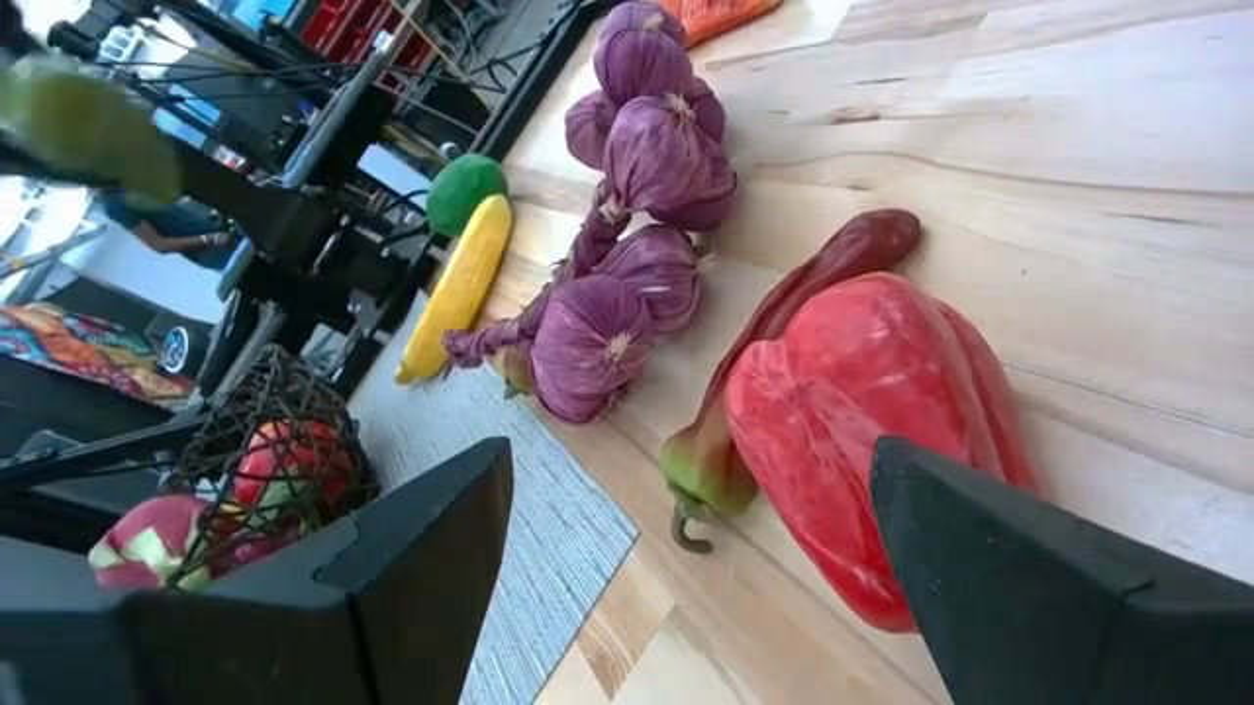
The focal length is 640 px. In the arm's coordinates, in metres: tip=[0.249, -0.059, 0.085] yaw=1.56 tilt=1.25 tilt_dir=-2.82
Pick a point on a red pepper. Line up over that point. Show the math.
Red pepper: at (863, 422)
Spot straight below the gripper: (838, 547)
Gap right in the image ≈ 0.017 m
Gap up in the image ≈ 0.018 m
Image right, in the arm's axes = (cos(yaw), sin(yaw)) = (cos(1.56), sin(1.56)) = (0.011, 1.000)
Image up, in the arm's axes = (-sin(yaw), cos(yaw)) = (-1.000, 0.011)
Move = gap right × image right + gap up × image up = 0.017 × (0.011, 1.000) + 0.018 × (-1.000, 0.011) = (-0.018, 0.017) m
Goal = tip + move = (0.249, -0.059) + (-0.018, 0.017) = (0.231, -0.042) m
Distance to move = √((-0.018)² + 0.017²) = 0.025 m
Lined up before moving (within 0.02 m)? 0.025 ≥ 0.02, so no
